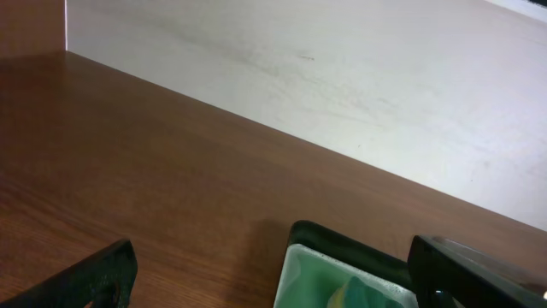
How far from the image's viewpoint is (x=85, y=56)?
635 millimetres

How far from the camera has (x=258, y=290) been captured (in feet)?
0.91

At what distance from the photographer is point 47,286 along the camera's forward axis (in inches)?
2.49

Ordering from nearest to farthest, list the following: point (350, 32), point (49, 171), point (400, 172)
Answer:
point (49, 171) → point (350, 32) → point (400, 172)

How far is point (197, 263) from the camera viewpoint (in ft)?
0.92

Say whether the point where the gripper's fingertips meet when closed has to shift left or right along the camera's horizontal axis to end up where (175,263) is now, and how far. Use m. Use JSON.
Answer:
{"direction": "left", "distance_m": 0.097}

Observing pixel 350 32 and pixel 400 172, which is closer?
pixel 350 32

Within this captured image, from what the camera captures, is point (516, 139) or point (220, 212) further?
point (516, 139)

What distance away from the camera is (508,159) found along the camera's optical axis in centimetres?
58.4

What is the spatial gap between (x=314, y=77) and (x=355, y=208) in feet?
0.91

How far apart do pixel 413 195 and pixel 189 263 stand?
484 mm

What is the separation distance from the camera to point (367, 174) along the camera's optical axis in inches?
23.37

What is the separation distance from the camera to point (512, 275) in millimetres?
448

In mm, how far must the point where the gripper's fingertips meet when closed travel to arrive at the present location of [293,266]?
231

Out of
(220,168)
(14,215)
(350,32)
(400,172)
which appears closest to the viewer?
(14,215)

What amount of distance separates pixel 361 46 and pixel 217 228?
1.422ft

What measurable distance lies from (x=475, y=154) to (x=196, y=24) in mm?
651

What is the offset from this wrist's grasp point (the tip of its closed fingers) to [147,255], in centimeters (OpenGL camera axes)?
(-12.4, -6.5, -17.4)

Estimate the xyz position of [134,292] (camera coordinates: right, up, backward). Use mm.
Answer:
(-121, -118, -237)

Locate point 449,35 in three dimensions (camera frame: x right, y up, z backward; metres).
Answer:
(0.321, 0.220, -0.506)

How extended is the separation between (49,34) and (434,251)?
778 mm

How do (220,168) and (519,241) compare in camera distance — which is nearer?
(220,168)

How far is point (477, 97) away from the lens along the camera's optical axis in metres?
0.54

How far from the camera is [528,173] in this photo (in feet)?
1.94

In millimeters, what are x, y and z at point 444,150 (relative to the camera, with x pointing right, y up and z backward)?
(369, 10, -598)

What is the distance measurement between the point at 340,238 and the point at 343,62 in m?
0.36

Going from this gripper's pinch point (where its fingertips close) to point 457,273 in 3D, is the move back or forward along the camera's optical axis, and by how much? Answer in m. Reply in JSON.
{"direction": "back", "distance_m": 0.025}
